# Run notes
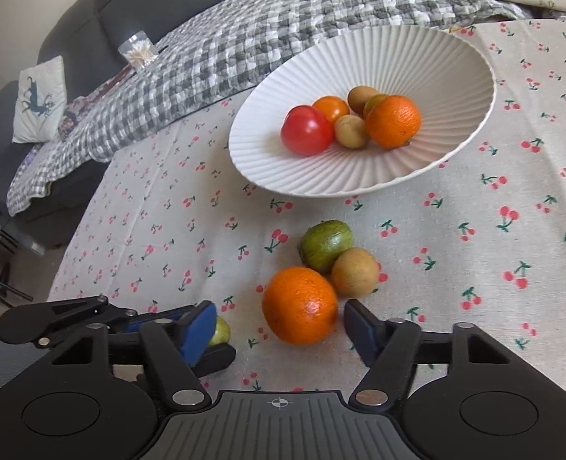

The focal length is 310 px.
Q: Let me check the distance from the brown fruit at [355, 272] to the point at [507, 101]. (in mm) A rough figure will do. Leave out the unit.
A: 192
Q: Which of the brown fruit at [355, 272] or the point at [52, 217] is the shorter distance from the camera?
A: brown fruit at [355, 272]
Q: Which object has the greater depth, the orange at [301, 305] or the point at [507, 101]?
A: point at [507, 101]
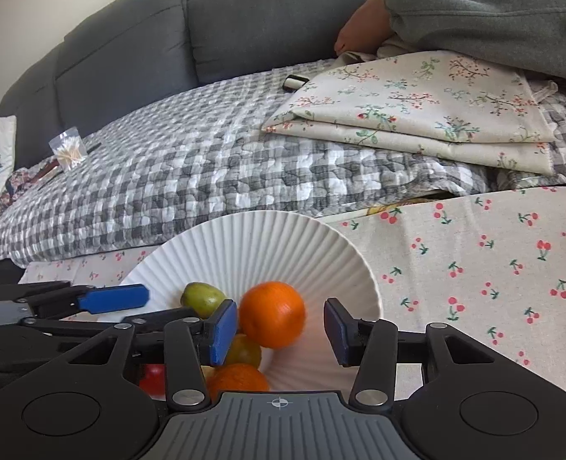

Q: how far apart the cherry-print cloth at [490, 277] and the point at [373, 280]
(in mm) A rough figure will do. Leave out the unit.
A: 96
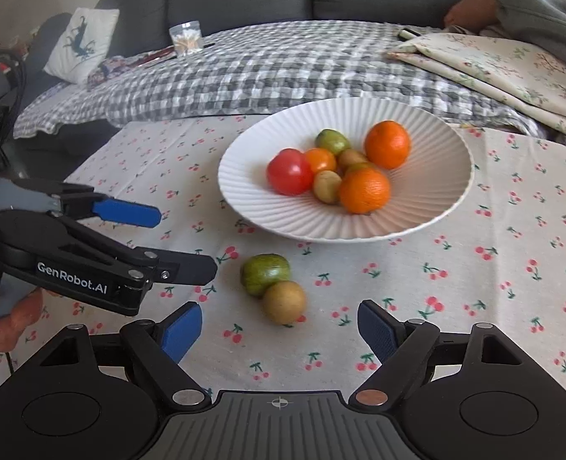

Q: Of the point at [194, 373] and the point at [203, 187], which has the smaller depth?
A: point at [194, 373]
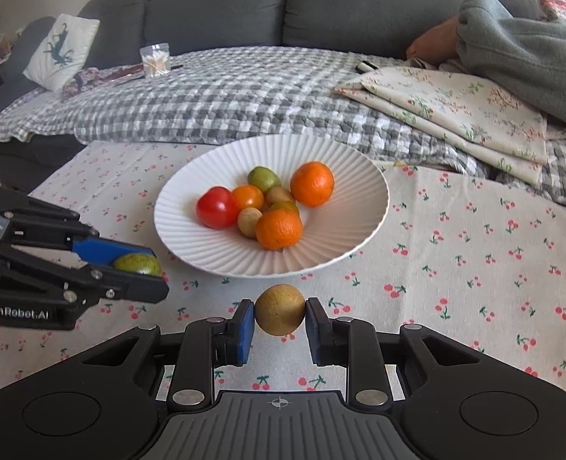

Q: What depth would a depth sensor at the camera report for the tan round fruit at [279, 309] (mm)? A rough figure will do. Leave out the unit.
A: 130
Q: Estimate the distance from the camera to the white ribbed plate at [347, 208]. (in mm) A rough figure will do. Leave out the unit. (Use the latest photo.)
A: 280
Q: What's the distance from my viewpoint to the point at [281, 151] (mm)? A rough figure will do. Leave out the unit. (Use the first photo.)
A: 239
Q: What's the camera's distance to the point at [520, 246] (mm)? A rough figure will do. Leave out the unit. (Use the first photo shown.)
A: 137
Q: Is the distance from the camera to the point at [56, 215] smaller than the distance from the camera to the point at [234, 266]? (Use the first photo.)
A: no
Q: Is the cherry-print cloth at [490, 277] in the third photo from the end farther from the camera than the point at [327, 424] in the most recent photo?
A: yes
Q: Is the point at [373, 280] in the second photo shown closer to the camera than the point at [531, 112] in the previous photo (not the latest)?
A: yes
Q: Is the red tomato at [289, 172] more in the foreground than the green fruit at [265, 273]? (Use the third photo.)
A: no
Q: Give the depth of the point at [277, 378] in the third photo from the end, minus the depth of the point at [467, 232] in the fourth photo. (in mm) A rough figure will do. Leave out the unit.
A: -88
